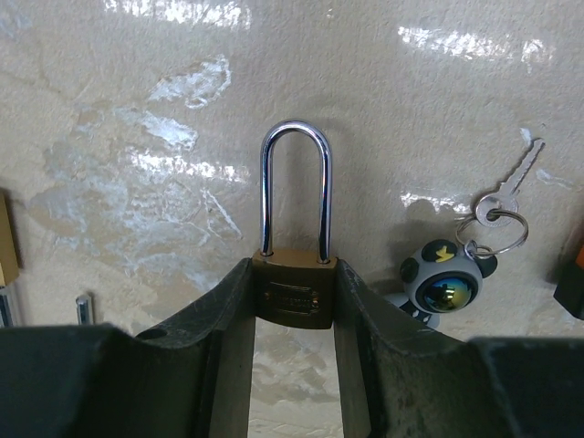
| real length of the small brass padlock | 7 cm |
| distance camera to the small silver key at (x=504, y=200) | 13 cm |
